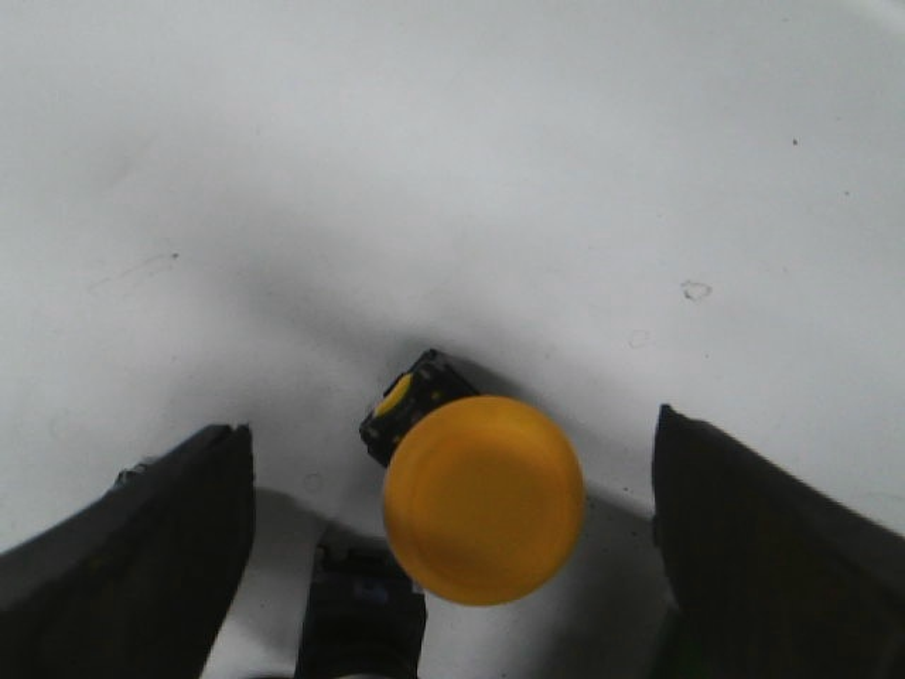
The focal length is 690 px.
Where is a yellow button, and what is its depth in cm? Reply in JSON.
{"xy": [484, 500], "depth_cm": 13.0}
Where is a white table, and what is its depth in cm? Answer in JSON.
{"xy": [465, 170], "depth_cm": 20.4}
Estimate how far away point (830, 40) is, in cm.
22.0
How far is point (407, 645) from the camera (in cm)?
17.5
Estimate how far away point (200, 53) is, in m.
0.192
